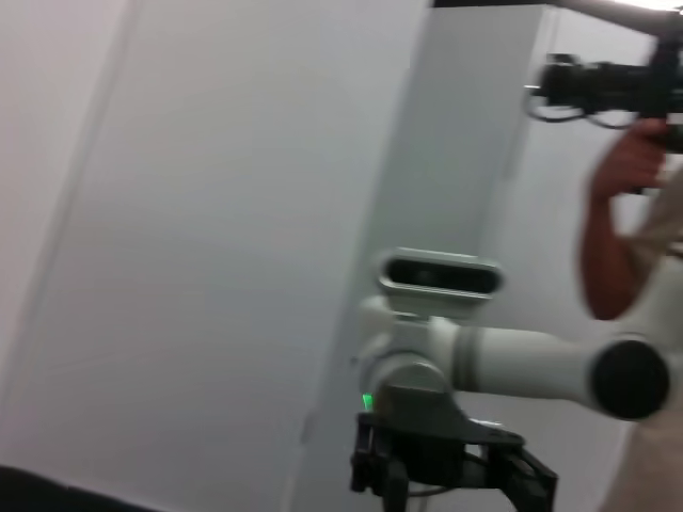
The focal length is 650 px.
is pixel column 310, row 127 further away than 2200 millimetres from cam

No

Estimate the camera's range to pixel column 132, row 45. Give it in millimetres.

Around 885 millimetres

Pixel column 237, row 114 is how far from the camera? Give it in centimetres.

Around 88.7 centimetres

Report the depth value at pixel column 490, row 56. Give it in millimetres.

Around 1521 millimetres

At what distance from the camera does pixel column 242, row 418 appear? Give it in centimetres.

Around 85.1 centimetres

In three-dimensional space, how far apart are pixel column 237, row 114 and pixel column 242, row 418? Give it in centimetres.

Around 40.8 centimetres

